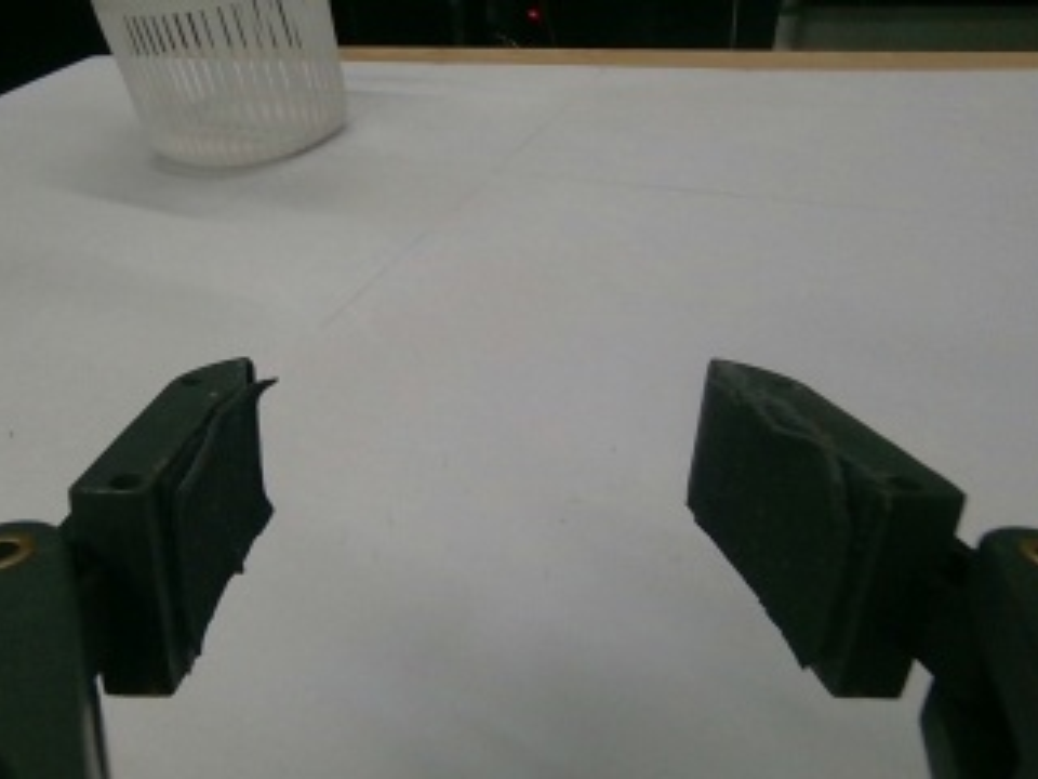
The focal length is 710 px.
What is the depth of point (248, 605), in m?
0.17
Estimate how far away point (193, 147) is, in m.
0.38
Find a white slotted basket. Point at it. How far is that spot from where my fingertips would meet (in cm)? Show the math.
Where the fingertips would meet: at (476, 430), depth ≈ 11.2 cm
White slotted basket: at (228, 63), depth ≈ 34.8 cm
Forward = object depth - fingertip depth = 34.8 - 11.2 = 23.6 cm
Right of the fingertips ≈ -10.4 cm
Down from the fingertips ≈ -16.8 cm
Straight-line distance = sqrt(forward^2 + right^2 + down^2) = sqrt(23.6^2 + (-10.4)^2 + (-16.8)^2) = 30.8 cm
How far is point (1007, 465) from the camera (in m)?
0.17
